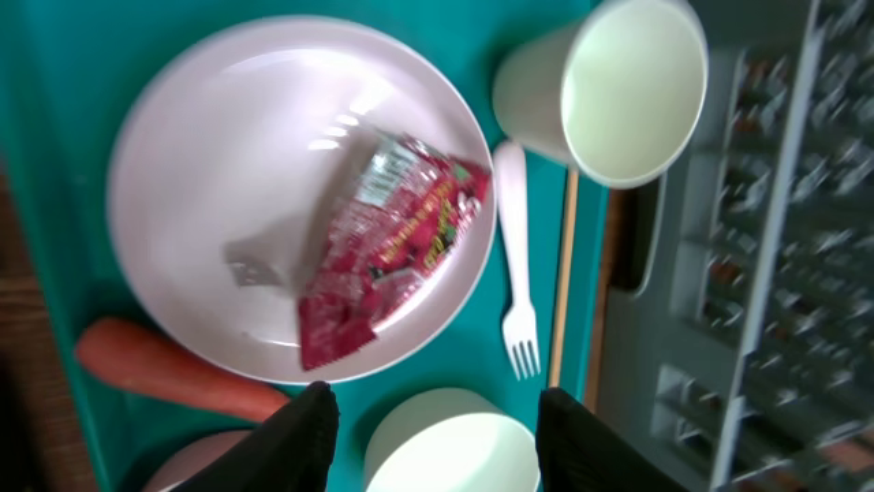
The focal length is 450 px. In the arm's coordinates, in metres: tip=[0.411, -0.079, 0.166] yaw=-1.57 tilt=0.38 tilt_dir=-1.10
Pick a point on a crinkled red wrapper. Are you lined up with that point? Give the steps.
Crinkled red wrapper: at (402, 223)
Going straight down, the gripper lands at: (343, 240)
Error right in the image ≈ 0.028 m
Error up in the image ≈ 0.009 m
Image right, in the arm's axes = (cos(yaw), sin(yaw)) = (cos(-1.57), sin(-1.57)) = (0.001, -1.000)
Image up, in the arm's axes = (-sin(yaw), cos(yaw)) = (1.000, 0.001)
Move = error right * image right + error up * image up = 0.028 * (0.001, -1.000) + 0.009 * (1.000, 0.001) = (0.009, -0.028) m
Target = tip + move = (0.411, -0.079) + (0.009, -0.028) = (0.420, -0.107) m
Length of the move = sqrt(0.009^2 + (-0.028)^2) = 0.029 m
Lined up (within 0.02 m)? 0.029 >= 0.02, so no
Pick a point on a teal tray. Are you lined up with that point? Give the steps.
Teal tray: at (86, 48)
Going straight down, the gripper lands at: (343, 240)
Error right in the image ≈ -0.101 m
Error up in the image ≈ 0.087 m
Image right, in the arm's axes = (cos(yaw), sin(yaw)) = (cos(-1.57), sin(-1.57)) = (0.001, -1.000)
Image up, in the arm's axes = (-sin(yaw), cos(yaw)) = (1.000, 0.001)
Move = error right * image right + error up * image up = -0.101 * (0.001, -1.000) + 0.087 * (1.000, 0.001) = (0.087, 0.101) m
Target = tip + move = (0.411, -0.079) + (0.087, 0.101) = (0.498, 0.022) m
Length of the move = sqrt(0.087^2 + 0.101^2) = 0.133 m
Lined up (within 0.02 m)? 0.133 >= 0.02, so no
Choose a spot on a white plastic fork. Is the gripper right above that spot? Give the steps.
White plastic fork: at (520, 320)
Going straight down, the gripper lands at: (343, 240)
Error right in the image ≈ 0.118 m
Error up in the image ≈ -0.072 m
Image right, in the arm's axes = (cos(yaw), sin(yaw)) = (cos(-1.57), sin(-1.57)) = (0.001, -1.000)
Image up, in the arm's axes = (-sin(yaw), cos(yaw)) = (1.000, 0.001)
Move = error right * image right + error up * image up = 0.118 * (0.001, -1.000) + (-0.072) * (1.000, 0.001) = (-0.072, -0.118) m
Target = tip + move = (0.411, -0.079) + (-0.072, -0.118) = (0.339, -0.197) m
Length of the move = sqrt((-0.072)^2 + (-0.118)^2) = 0.138 m
Lined up (within 0.02 m)? 0.138 >= 0.02, so no
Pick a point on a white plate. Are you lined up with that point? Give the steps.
White plate: at (243, 131)
Going straight down, the gripper lands at: (343, 240)
Error right in the image ≈ -0.042 m
Error up in the image ≈ 0.052 m
Image right, in the arm's axes = (cos(yaw), sin(yaw)) = (cos(-1.57), sin(-1.57)) = (0.001, -1.000)
Image up, in the arm's axes = (-sin(yaw), cos(yaw)) = (1.000, 0.001)
Move = error right * image right + error up * image up = -0.042 * (0.001, -1.000) + 0.052 * (1.000, 0.001) = (0.052, 0.042) m
Target = tip + move = (0.411, -0.079) + (0.052, 0.042) = (0.463, -0.037) m
Length of the move = sqrt(0.052^2 + 0.042^2) = 0.067 m
Lined up (within 0.02 m)? 0.067 >= 0.02, so no
